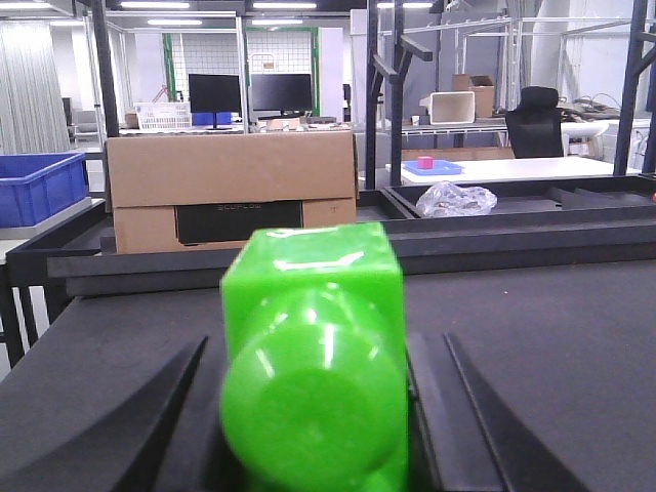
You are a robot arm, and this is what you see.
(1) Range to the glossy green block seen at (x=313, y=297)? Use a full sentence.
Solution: The glossy green block seen at (x=313, y=297) appears at a camera distance of 8.9 centimeters.
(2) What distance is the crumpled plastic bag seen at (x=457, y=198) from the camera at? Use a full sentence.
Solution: The camera is separated from the crumpled plastic bag seen at (x=457, y=198) by 174.0 centimeters.
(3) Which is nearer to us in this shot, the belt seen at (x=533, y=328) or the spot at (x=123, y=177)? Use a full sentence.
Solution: Comparing how far the belt seen at (x=533, y=328) and the spot at (x=123, y=177) are from the camera, the nearer is the belt seen at (x=533, y=328).
